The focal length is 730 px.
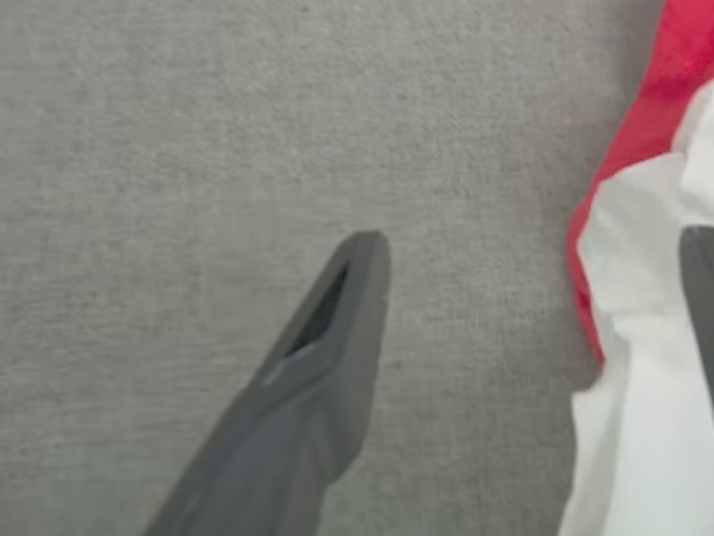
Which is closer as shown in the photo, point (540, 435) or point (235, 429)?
point (235, 429)

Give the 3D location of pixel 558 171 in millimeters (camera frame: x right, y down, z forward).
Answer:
(61, -28, 217)

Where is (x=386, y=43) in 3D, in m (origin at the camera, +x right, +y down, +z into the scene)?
(0.009, -0.074, 0.241)

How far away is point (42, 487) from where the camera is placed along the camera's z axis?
0.654ft

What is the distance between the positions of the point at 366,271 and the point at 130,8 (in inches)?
7.80

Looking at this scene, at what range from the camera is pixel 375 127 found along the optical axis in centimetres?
22.7

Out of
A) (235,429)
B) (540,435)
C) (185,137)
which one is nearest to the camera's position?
(235,429)

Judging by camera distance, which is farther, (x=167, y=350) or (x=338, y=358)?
(x=167, y=350)

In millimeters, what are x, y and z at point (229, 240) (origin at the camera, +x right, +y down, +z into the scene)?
(-34, -8, 217)

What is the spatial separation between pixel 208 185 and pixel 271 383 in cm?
14.9

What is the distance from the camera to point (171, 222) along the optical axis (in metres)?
0.220

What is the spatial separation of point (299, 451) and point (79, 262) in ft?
0.512

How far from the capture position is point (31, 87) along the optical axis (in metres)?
0.243

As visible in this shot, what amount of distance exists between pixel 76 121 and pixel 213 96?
0.039 metres

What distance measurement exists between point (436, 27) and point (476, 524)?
153mm

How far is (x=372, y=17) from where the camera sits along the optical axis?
0.805 feet

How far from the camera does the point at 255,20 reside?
249 mm

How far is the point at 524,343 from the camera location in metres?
0.200

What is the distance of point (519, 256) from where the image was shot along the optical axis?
208 mm

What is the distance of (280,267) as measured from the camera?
21.3 centimetres

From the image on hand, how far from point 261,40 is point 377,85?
42 mm

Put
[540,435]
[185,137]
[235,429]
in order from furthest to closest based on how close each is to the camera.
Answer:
[185,137] > [540,435] > [235,429]

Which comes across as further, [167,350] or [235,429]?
[167,350]
